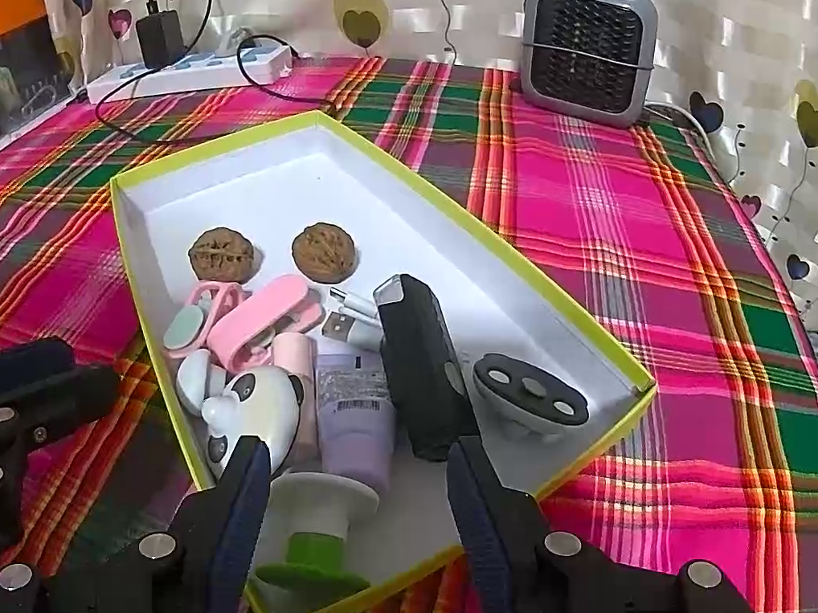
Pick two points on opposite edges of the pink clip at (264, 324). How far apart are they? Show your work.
Real span ≈ 4.7 cm
Edges: (218, 360), (311, 289)
Span in the image = sqrt((311 - 218)^2 + (360 - 289)^2) = 117 px
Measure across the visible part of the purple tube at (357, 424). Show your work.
Real span ≈ 2.6 cm
Edges: (317, 427), (394, 423)
Span in the image = sqrt((394 - 317)^2 + (427 - 423)^2) = 77 px
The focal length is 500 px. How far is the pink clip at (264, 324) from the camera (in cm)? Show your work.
Distance from the camera = focal length * real span / span in the image = 500 * 4.7 / 117 = 20.1 cm
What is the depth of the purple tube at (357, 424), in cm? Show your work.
Distance from the camera = focal length * real span / span in the image = 500 * 2.6 / 77 = 16.9 cm
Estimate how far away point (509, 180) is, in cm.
30.9
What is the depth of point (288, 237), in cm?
27.4
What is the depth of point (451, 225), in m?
0.237
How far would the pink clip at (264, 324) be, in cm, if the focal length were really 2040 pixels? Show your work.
Distance from the camera = focal length * real span / span in the image = 2040 * 4.7 / 117 = 81.9 cm
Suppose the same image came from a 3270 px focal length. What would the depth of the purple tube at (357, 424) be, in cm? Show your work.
Distance from the camera = focal length * real span / span in the image = 3270 * 2.6 / 77 = 110.4 cm
